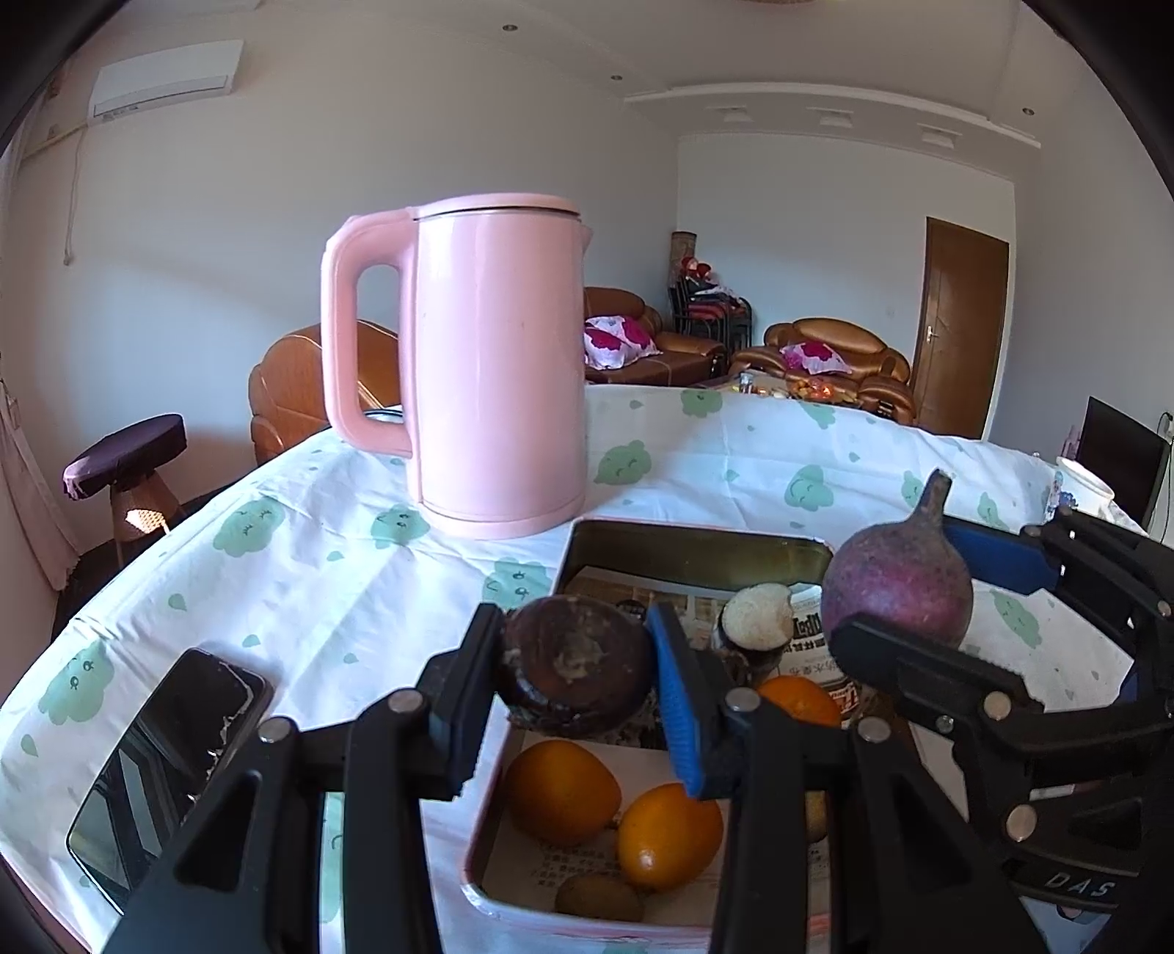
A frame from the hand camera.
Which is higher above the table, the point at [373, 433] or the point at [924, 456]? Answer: point at [373, 433]
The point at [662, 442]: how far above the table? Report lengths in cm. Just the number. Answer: 2.1
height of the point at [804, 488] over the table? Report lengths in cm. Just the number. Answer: 0.0
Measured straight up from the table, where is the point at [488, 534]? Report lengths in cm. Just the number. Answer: 0.0
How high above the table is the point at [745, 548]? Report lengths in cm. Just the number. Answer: 3.3
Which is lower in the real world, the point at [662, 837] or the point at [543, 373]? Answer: point at [662, 837]
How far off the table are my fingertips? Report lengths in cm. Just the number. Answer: 7.5
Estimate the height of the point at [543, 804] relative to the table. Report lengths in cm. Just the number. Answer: 2.9
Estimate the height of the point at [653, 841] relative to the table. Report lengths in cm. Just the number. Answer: 3.0
